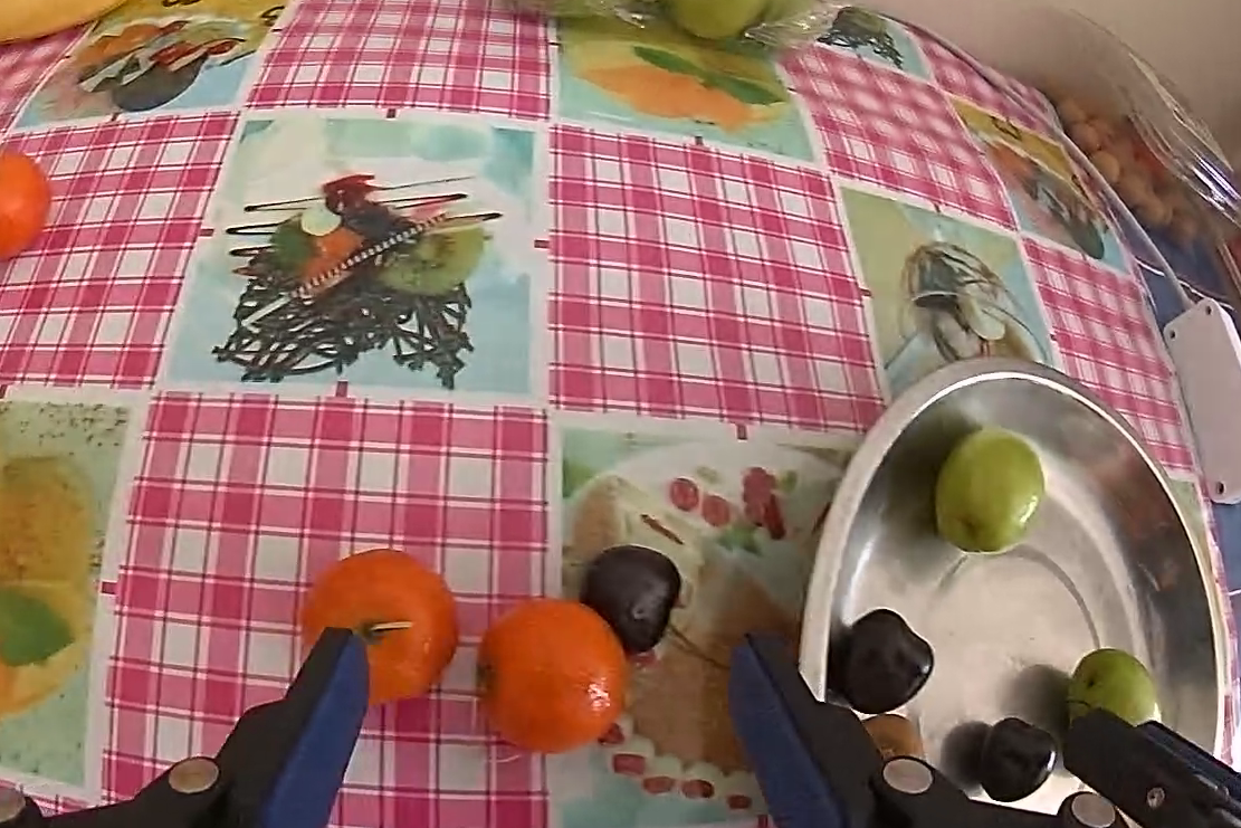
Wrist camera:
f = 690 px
**gripper aperture needed for the tangerine at (550, 657)?**
3.3 cm

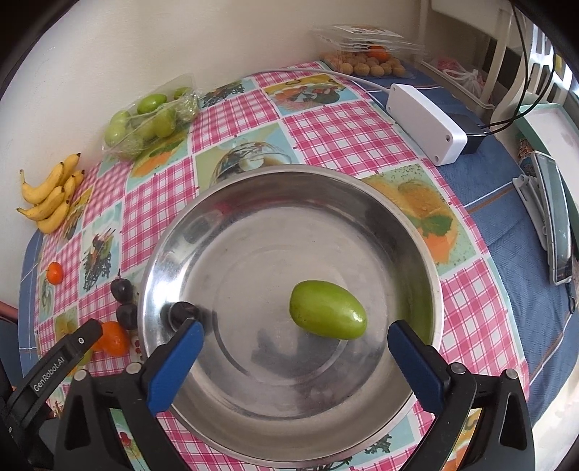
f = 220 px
**gripper aperture needed for the green fruit at (322, 308)?**
3.4 cm

